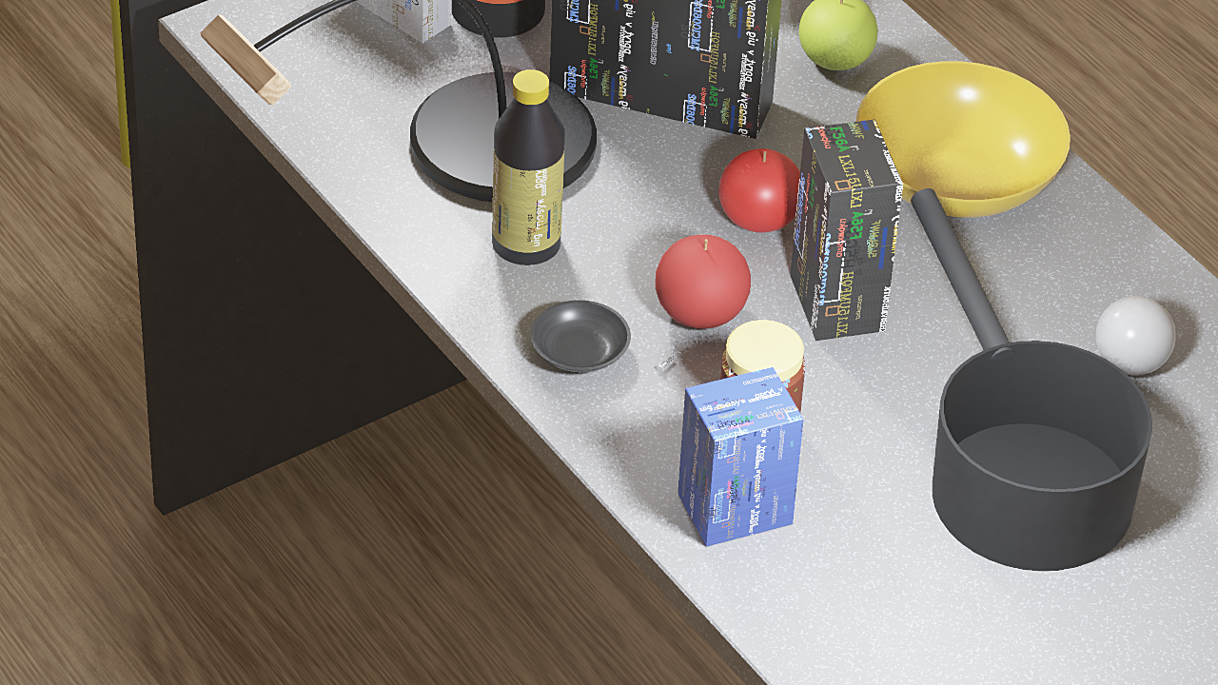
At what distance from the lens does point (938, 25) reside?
4608 mm

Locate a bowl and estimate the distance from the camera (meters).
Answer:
(969, 134), 3.383 meters

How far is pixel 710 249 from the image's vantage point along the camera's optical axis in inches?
124.47

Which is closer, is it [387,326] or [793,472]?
[793,472]

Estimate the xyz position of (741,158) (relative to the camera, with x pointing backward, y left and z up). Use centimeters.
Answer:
(-326.3, -11.5, 16.0)

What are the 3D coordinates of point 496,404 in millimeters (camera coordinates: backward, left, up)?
(-3156, 95, -52)

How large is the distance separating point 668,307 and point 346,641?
0.83 meters

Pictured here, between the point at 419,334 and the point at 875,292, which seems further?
the point at 419,334

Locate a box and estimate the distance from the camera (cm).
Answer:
[739,456], 295.8 cm

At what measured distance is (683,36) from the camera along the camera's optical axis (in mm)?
3323

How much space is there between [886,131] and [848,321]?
0.811ft

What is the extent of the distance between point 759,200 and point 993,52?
139.2 centimetres

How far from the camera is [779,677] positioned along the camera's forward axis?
2.92m

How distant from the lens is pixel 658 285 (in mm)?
3175

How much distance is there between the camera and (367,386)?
4.04 m

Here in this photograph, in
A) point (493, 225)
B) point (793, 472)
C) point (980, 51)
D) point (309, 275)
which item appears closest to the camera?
point (793, 472)

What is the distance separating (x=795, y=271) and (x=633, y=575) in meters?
0.79

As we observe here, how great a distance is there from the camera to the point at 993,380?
3.08 metres

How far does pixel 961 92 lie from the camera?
338.6 centimetres
